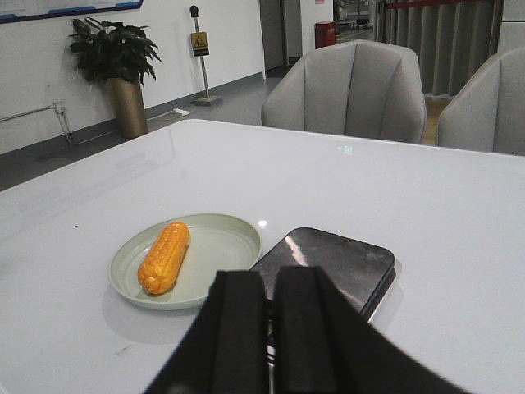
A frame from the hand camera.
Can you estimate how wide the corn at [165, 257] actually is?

46 millimetres.

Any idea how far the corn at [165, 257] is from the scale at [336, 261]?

205 millimetres.

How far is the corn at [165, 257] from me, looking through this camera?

493 millimetres.

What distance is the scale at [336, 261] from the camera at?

463 millimetres.

